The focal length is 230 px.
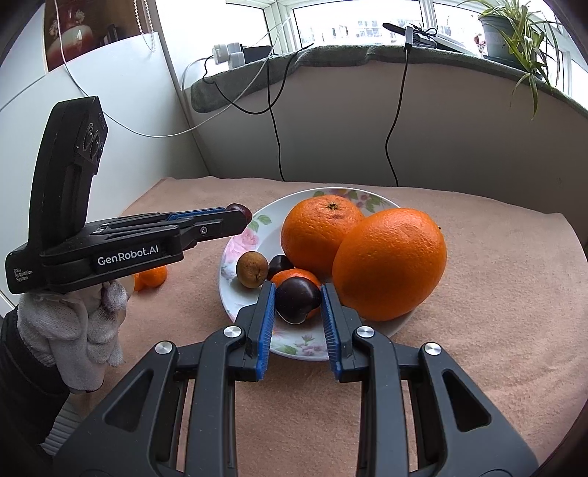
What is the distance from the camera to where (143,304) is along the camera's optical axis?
215 millimetres

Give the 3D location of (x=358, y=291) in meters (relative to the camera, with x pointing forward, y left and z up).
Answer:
(0.122, -0.036, -0.034)

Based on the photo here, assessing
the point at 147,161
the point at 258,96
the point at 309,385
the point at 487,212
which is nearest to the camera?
the point at 309,385

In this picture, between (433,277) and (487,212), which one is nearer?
(433,277)

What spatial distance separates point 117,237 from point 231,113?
1.480 feet

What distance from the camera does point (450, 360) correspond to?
0.056 meters

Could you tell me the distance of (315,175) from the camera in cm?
47.3

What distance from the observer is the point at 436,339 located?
0.134 metres

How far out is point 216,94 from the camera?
0.423 meters

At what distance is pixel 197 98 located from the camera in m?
0.441

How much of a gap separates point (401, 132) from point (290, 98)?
0.698ft

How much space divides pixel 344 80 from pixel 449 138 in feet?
0.682

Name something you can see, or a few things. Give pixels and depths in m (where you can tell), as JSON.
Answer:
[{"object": "brown kiwi-like fruit", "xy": [251, 270], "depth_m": 0.175}, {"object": "floral white plate", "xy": [228, 257], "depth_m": 0.203}, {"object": "dark plum", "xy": [279, 264]}]

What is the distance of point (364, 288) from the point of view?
11.9 cm

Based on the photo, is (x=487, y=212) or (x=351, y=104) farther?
(x=351, y=104)

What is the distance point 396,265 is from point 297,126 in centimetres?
37.9

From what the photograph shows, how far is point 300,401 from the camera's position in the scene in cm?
12.4

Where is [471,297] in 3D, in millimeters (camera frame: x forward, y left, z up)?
(147, -154, -58)
